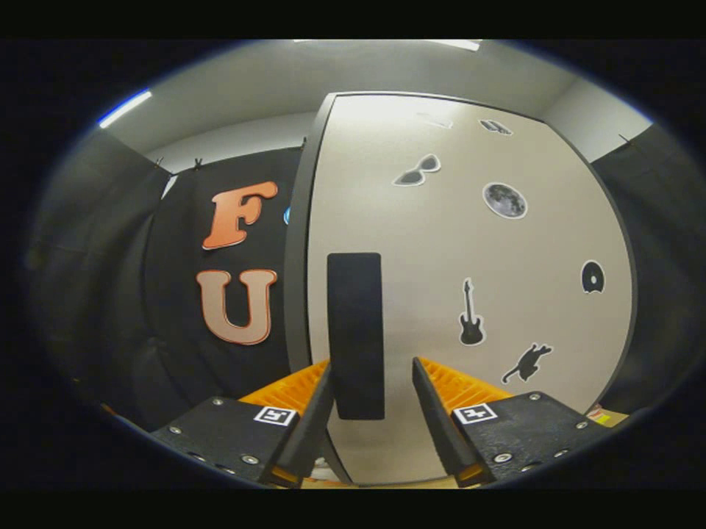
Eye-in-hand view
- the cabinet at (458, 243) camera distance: 18 centimeters
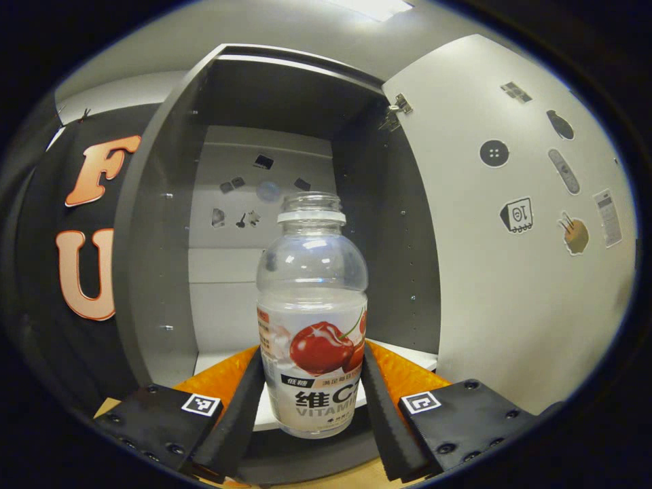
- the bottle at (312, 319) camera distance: 9 centimeters
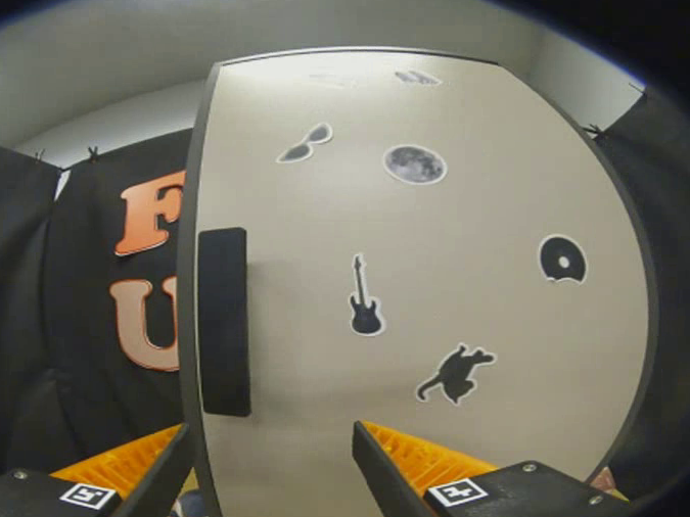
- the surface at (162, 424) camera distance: 71 centimeters
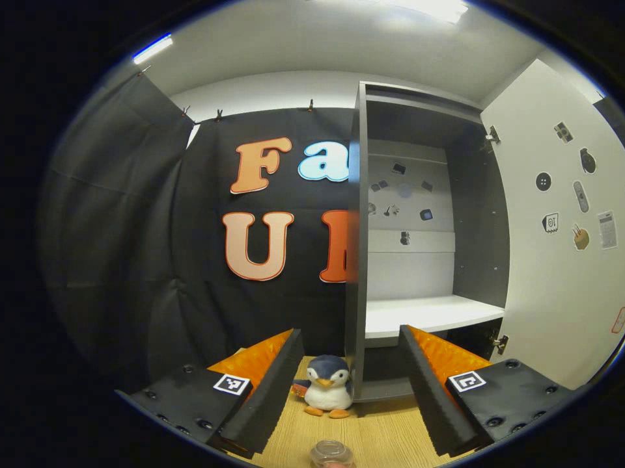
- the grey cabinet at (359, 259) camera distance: 33 centimeters
